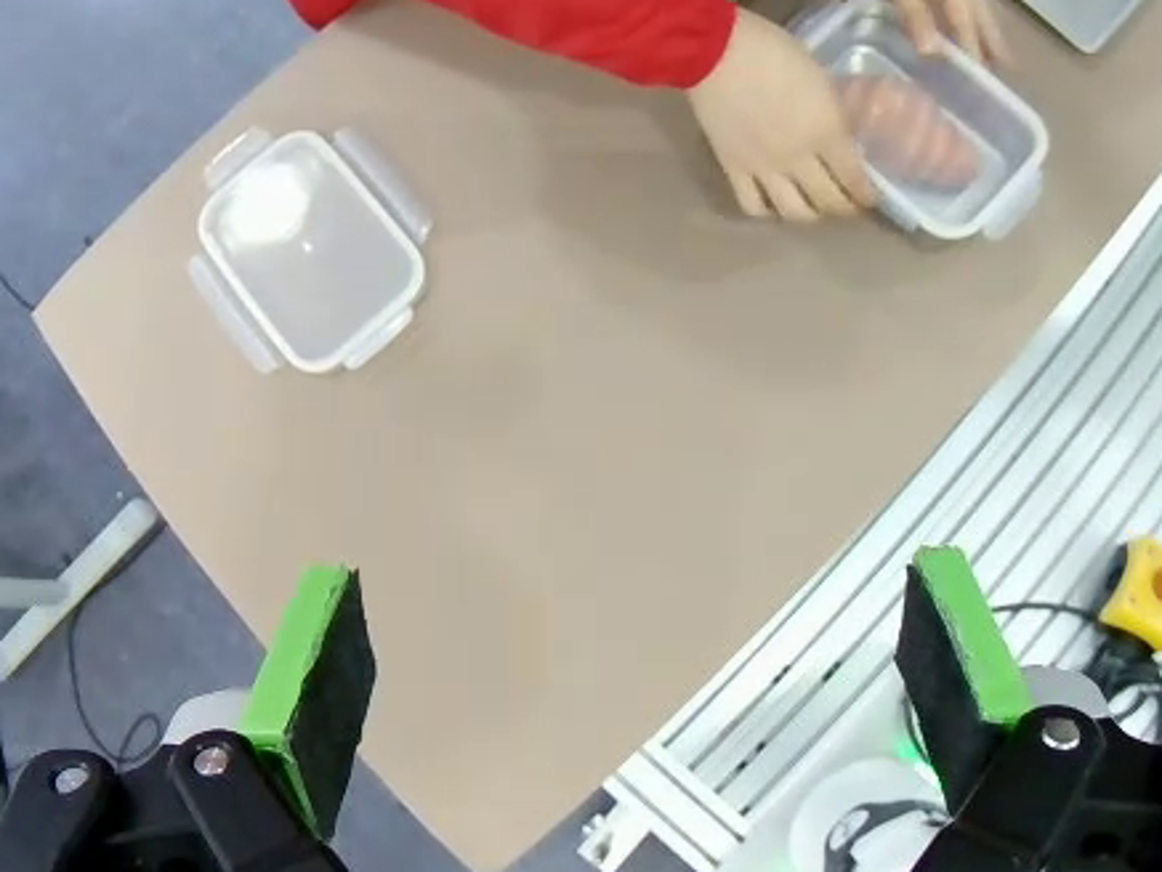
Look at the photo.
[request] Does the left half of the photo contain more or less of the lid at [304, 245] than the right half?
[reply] More.
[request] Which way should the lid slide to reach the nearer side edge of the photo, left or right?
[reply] Left.
